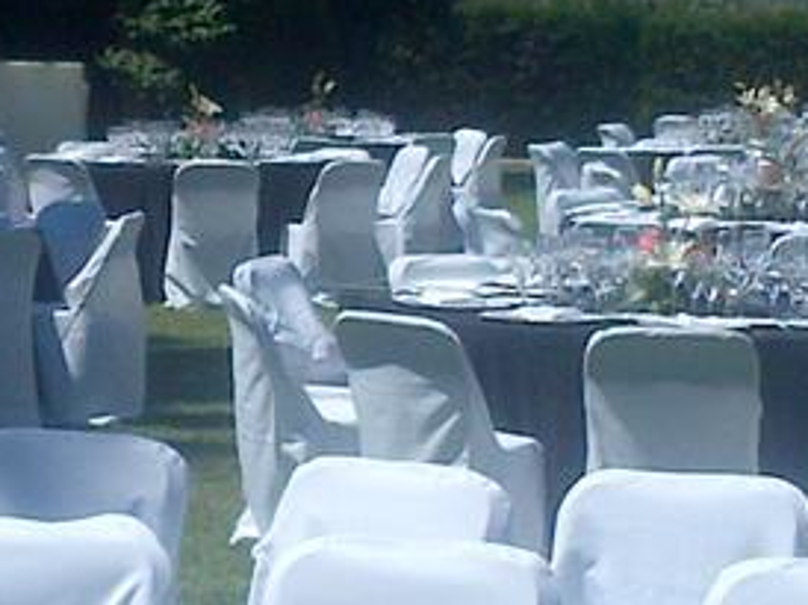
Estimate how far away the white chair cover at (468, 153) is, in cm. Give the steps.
Edges: (461, 128), (460, 186)
True size ≈ 39.0 cm
Apparent size = √((461 - 460)² + (186 - 128)²) = 58 px
Focal length ≈ 3060 px
Depth = focal length × true size / apparent size = 3060 × 39.0 / 58 = 2057.6 cm
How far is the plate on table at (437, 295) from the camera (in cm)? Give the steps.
Edges: (395, 299), (489, 299)
True size ≈ 29.8 cm
Apparent size = 489 - 395 = 94 px
Depth = focal length × true size / apparent size = 3060 × 29.8 / 94 = 970.1 cm
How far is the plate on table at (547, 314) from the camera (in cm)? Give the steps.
Edges: (483, 312), (599, 317)
True size ≈ 35.1 cm
Apparent size = √((599 - 483)² + (317 - 312)²) = 116 px
Depth = focal length × true size / apparent size = 3060 × 35.1 / 116 = 925.9 cm
